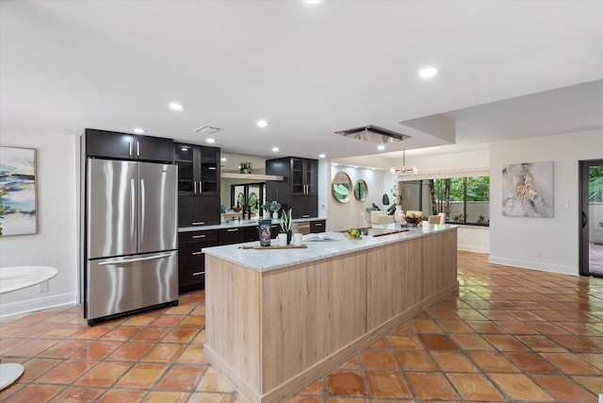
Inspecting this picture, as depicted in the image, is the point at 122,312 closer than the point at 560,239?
Yes

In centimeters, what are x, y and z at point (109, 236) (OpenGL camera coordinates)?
(-224, -41, -332)

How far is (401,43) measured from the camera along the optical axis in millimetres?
1575

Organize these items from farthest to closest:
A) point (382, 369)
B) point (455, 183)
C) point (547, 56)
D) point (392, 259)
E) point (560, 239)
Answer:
point (455, 183), point (560, 239), point (392, 259), point (382, 369), point (547, 56)

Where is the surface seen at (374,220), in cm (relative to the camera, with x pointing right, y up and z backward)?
(205, -53, -798)

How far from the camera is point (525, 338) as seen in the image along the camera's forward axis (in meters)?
2.78

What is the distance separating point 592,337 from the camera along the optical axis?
278cm

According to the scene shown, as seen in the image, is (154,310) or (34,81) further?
(154,310)

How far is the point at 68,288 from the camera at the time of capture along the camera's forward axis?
383 centimetres

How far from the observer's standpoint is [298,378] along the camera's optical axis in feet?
6.84

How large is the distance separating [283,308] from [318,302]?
36cm

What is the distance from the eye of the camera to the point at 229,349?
7.26 feet

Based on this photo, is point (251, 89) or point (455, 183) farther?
point (455, 183)

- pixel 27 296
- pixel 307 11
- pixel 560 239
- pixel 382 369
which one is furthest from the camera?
pixel 560 239

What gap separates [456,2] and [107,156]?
373 cm

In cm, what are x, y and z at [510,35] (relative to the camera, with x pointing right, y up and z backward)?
(110, 87, -150)

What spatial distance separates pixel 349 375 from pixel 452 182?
268 inches

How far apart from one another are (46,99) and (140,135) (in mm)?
1266

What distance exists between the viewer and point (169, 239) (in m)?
3.76

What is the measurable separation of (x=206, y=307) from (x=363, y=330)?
145 cm

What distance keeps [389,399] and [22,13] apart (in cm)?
300

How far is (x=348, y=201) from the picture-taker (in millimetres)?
7684

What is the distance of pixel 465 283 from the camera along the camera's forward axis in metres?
4.56
